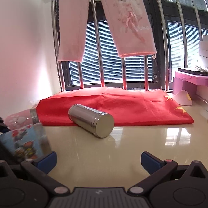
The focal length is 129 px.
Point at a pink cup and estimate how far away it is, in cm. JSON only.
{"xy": [21, 118], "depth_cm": 33.7}
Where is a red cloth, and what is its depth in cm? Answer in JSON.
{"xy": [133, 107], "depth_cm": 47.2}
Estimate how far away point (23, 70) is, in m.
0.596
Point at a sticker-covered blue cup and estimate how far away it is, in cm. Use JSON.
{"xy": [29, 142], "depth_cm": 19.8}
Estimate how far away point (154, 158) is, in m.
0.105
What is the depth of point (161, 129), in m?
0.336
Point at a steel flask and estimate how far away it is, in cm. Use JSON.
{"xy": [92, 121], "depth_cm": 32.0}
